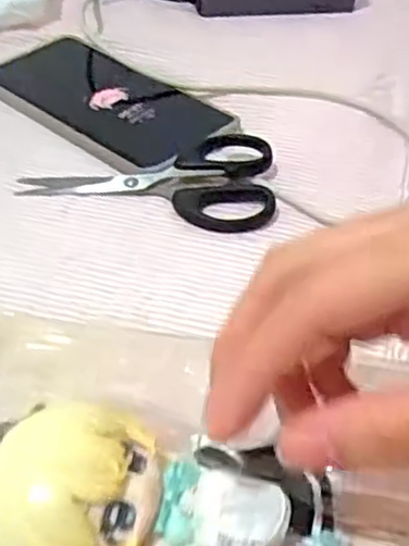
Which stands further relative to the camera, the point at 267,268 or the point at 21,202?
the point at 21,202

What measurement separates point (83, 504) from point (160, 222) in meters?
0.206

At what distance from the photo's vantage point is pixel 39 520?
0.188 meters

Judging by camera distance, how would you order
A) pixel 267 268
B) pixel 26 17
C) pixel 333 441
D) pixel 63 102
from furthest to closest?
pixel 26 17, pixel 63 102, pixel 267 268, pixel 333 441

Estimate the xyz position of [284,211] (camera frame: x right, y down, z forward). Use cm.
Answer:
(4.2, -3.2, 38.2)

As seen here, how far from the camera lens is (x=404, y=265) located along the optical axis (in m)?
0.161

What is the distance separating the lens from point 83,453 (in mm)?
194

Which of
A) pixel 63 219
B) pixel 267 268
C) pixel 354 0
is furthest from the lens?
pixel 354 0

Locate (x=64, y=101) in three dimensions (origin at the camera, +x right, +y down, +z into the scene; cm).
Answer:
(-8.5, -10.5, 45.5)

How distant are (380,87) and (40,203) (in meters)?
0.253

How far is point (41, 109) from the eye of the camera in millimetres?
450

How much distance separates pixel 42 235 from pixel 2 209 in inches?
1.21

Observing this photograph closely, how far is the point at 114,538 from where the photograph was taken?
0.193m

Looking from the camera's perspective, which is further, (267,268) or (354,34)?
(354,34)

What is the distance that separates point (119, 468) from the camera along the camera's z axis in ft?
0.637

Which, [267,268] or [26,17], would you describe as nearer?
[267,268]

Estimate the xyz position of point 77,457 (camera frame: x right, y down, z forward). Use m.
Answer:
(-0.032, 0.047, 0.193)

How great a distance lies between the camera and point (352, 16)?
1.916 feet

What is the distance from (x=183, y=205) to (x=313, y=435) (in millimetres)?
224

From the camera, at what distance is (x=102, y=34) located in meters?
0.537

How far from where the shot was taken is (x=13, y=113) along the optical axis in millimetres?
458

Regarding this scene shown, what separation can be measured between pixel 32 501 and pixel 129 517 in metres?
0.025

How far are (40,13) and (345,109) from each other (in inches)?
9.06
